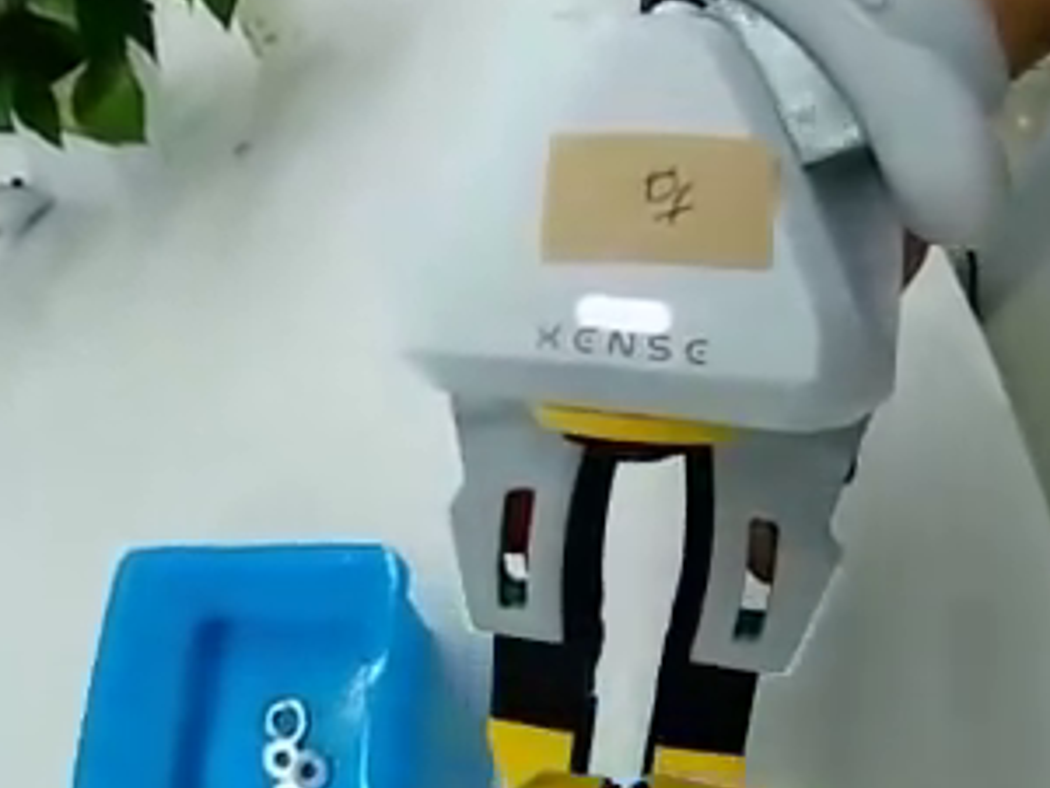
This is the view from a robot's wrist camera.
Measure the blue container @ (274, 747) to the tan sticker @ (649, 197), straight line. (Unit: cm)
roughly 24.9 cm

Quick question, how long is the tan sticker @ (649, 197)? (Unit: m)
roughly 0.026 m

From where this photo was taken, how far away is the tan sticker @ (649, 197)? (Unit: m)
roughly 0.079 m

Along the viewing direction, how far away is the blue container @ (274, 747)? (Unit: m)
roughly 0.238 m

